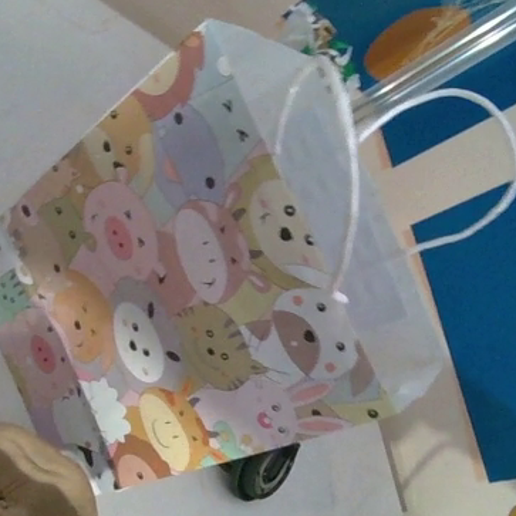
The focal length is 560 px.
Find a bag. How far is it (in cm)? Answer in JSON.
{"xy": [176, 334], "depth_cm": 31.9}
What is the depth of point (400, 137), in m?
0.953
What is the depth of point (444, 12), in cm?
82.1
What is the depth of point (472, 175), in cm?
86.6
